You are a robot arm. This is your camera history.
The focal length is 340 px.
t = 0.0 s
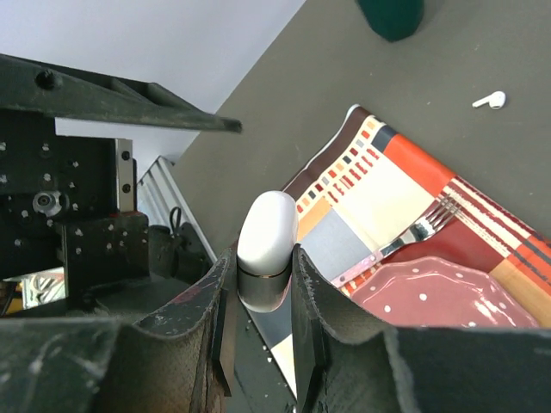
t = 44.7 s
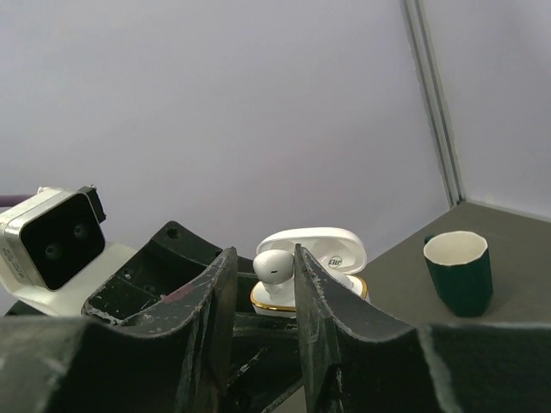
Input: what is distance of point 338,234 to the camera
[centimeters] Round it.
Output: about 15 cm
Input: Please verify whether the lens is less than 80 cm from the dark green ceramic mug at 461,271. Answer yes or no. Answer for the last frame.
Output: yes
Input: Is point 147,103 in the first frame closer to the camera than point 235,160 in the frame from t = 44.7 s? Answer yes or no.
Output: yes
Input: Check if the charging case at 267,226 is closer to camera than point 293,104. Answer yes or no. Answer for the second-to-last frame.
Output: yes
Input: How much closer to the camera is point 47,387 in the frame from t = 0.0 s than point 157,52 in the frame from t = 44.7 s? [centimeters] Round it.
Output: 51 cm
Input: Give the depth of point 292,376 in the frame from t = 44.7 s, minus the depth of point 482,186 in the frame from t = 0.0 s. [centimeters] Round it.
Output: -21 cm
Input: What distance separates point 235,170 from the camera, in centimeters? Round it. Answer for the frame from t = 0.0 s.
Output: about 60 cm
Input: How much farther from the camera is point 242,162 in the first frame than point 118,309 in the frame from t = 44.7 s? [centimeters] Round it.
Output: 44 cm
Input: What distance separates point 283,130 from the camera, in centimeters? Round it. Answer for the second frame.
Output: about 65 cm
